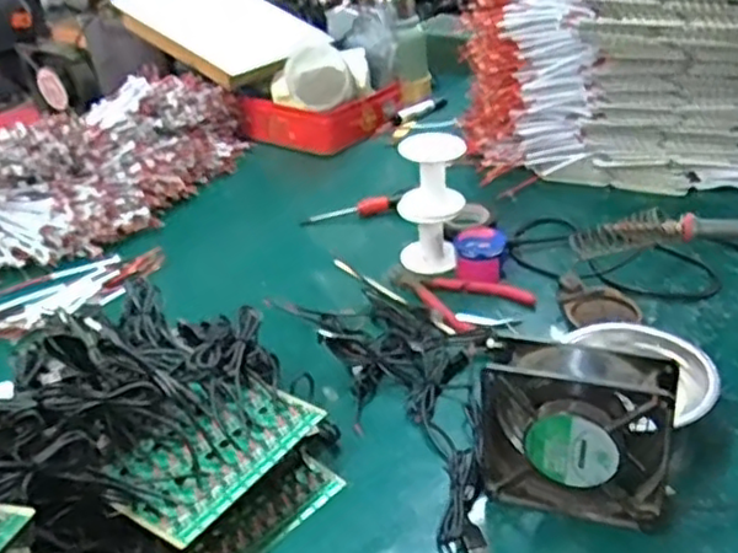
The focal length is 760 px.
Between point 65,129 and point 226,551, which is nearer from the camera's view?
point 226,551

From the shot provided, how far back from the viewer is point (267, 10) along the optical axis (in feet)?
3.847

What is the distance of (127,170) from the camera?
0.950 metres

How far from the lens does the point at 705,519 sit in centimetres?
50.2

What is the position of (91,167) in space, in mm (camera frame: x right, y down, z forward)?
(-331, -130, 933)

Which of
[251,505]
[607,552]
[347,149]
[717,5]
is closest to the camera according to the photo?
[607,552]

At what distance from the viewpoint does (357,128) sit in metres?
1.118

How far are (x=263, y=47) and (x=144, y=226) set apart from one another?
1.123 ft

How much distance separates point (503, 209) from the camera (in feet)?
2.924

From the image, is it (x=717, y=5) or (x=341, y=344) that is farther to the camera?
(x=717, y=5)

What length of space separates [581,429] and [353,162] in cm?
68.8

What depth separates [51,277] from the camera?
0.859m

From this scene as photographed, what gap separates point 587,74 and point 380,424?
497 millimetres

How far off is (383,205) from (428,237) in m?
0.119

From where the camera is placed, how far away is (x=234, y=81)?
109.1 cm

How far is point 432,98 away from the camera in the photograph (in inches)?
47.27

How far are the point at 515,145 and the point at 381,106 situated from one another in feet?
0.898

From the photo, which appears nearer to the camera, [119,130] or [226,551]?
[226,551]

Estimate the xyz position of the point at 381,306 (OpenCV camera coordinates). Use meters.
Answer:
(0.013, 0.029, 0.744)

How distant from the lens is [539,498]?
1.730 feet

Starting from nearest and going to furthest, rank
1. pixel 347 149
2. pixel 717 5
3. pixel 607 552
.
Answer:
pixel 607 552 < pixel 717 5 < pixel 347 149

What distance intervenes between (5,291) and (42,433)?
0.404 meters

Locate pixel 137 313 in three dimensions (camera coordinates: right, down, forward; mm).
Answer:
(-191, 31, 641)
